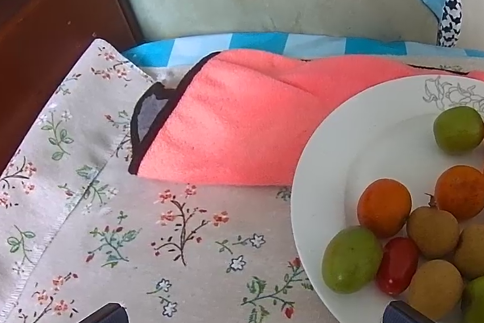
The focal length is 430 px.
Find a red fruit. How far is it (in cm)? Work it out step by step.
Pixel: (396, 270)
Edges: (389, 295), (406, 237)
Apparent size = √((406 - 389)² + (295 - 237)²) = 60 px
Actual size ≈ 3.1 cm
Distance from the camera = focal length · actual size / apparent size = 430 · 3.1 / 60 = 22.2 cm
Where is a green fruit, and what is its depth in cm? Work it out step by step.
Pixel: (352, 257)
Edges: (338, 292), (364, 228)
Apparent size = √((364 - 338)² + (292 - 228)²) = 69 px
Actual size ≈ 3.4 cm
Distance from the camera = focal length · actual size / apparent size = 430 · 3.4 / 69 = 21.2 cm
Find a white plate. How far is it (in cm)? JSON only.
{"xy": [380, 134], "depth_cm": 26.5}
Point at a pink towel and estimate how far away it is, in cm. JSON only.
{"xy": [242, 116], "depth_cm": 28.3}
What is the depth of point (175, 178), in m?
0.275
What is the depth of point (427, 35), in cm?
35.5
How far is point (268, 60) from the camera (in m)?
0.329
